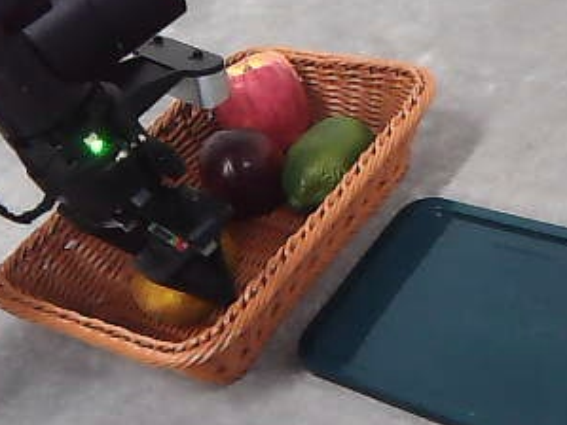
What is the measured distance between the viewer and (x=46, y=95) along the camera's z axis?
45.1 cm

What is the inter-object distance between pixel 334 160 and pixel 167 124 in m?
0.143

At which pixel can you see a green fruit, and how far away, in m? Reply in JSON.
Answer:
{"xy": [327, 158], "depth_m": 0.577}

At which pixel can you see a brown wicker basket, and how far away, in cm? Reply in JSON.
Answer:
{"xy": [289, 262], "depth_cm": 50.4}

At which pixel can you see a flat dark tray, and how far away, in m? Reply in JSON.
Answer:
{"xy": [560, 348], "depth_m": 0.463}

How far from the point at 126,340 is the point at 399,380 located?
0.507 ft

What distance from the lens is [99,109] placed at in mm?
467

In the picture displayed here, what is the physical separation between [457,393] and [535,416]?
0.153 ft

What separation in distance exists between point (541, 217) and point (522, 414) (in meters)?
0.162

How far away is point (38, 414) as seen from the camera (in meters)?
0.556

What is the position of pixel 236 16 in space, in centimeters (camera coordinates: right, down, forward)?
(-4.4, -19.4, 89.9)

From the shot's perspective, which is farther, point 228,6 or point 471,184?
point 228,6

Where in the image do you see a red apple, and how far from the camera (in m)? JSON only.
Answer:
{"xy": [266, 95], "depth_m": 0.630}

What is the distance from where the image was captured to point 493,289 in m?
0.513

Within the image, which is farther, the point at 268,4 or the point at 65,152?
the point at 268,4

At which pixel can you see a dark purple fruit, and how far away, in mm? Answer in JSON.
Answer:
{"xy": [239, 166], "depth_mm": 593}

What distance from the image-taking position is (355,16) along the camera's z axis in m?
0.832

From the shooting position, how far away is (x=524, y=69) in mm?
688

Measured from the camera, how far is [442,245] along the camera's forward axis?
0.555 meters

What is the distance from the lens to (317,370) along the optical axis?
1.666 feet

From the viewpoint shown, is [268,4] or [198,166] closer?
[198,166]

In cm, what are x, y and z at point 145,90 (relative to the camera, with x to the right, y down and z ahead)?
(-7.1, -6.3, 47.9)
